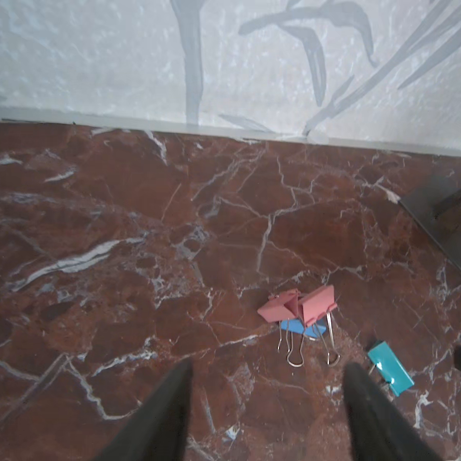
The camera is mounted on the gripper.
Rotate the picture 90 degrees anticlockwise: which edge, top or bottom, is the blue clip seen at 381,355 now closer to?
Top
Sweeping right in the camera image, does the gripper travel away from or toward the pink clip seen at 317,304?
Toward
